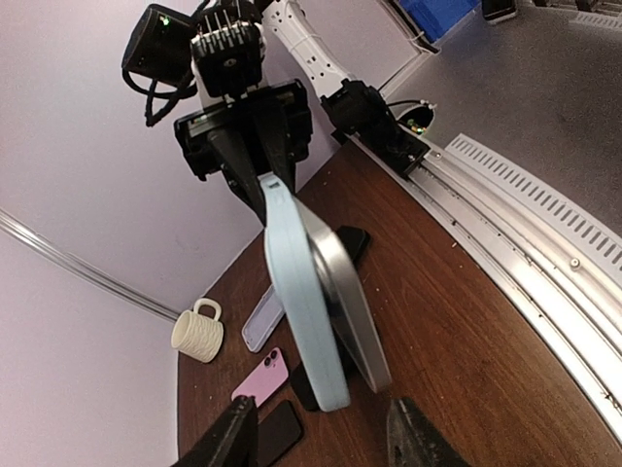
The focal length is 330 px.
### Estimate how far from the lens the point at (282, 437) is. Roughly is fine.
41 cm

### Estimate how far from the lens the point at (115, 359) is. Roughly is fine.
67 cm

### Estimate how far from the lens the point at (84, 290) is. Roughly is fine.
74 cm

